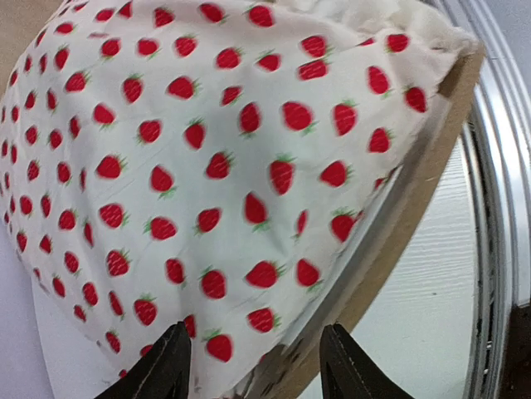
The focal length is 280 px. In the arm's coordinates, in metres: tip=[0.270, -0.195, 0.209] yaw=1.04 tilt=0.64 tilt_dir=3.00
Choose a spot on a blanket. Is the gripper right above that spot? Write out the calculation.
Blanket: at (208, 150)
Where the gripper would land: (292, 297)
Error right in the image ≈ -0.049 m
Error up in the image ≈ 0.093 m
Image right, in the arm's axes = (cos(yaw), sin(yaw)) = (cos(1.04), sin(1.04)) = (0.506, 0.862)
Image up, in the arm's axes = (-sin(yaw), cos(yaw)) = (-0.862, 0.506)
Move = error right * image right + error up * image up = -0.049 * (0.506, 0.862) + 0.093 * (-0.862, 0.506) = (-0.105, 0.005) m
New position = tip + move = (0.270, -0.195) + (-0.105, 0.005) = (0.165, -0.190) m
Length of the move = sqrt((-0.105)^2 + 0.005^2) = 0.105 m
Lined up (within 0.02 m)? 0.105 >= 0.02, so no
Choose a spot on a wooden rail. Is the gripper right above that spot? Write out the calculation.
Wooden rail: at (419, 187)
Where the gripper would land: (292, 297)
Error right in the image ≈ 0.077 m
Error up in the image ≈ 0.063 m
Image right, in the arm's axes = (cos(yaw), sin(yaw)) = (cos(1.04), sin(1.04)) = (0.506, 0.862)
Image up, in the arm's axes = (-sin(yaw), cos(yaw)) = (-0.862, 0.506)
Move = error right * image right + error up * image up = 0.077 * (0.506, 0.862) + 0.063 * (-0.862, 0.506) = (-0.015, 0.098) m
New position = tip + move = (0.270, -0.195) + (-0.015, 0.098) = (0.255, -0.097) m
Length of the move = sqrt((-0.015)^2 + 0.098^2) = 0.099 m
Lined up (within 0.02 m)? 0.099 >= 0.02, so no
